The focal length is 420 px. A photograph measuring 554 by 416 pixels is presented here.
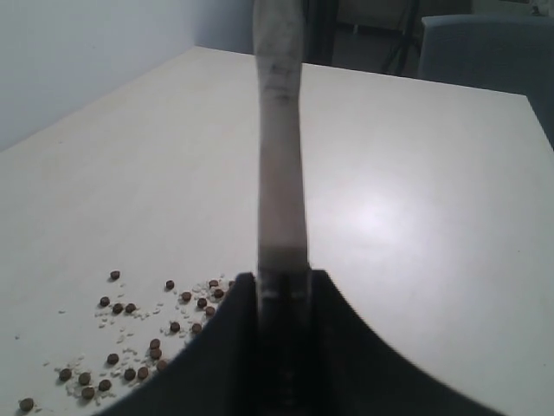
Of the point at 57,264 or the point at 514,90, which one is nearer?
the point at 57,264

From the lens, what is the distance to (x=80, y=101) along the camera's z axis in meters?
0.637

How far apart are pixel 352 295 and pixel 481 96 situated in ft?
1.986

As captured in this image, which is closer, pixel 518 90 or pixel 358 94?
pixel 358 94

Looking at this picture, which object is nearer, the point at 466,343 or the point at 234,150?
the point at 466,343

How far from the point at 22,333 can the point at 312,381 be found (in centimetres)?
30.6

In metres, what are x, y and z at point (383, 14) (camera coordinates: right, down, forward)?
(0.880, -1.416, 3.490)

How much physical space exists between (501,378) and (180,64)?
0.742 m

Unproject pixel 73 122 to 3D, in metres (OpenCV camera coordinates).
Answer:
(-0.283, -0.092, 0.601)

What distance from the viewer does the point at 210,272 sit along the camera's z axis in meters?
0.379

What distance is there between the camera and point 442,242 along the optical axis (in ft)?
1.438

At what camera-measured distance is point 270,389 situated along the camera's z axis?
0.286 ft

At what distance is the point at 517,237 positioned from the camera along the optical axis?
1.488 feet

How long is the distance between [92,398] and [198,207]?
21.5 cm

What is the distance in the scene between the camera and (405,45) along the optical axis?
6.672 feet

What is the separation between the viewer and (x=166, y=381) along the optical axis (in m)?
0.069

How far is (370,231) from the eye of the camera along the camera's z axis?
0.444 m

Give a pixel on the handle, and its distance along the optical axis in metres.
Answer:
[282, 173], 0.097 metres
